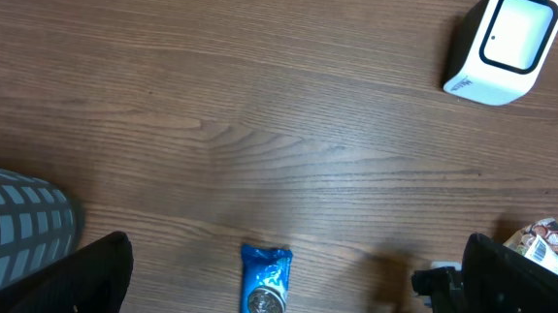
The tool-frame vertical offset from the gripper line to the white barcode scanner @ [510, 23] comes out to 0.034 m up.
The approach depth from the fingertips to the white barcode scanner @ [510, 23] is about 0.312 m.
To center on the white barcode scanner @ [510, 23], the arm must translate right.
